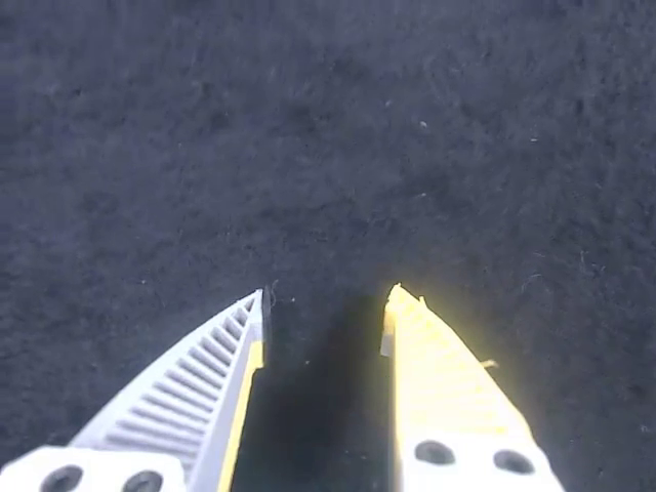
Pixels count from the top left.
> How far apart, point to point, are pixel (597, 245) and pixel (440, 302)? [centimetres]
5.3 centimetres
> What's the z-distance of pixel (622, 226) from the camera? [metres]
0.143 metres
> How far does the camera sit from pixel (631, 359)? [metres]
0.150 metres
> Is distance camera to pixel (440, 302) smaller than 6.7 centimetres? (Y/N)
N
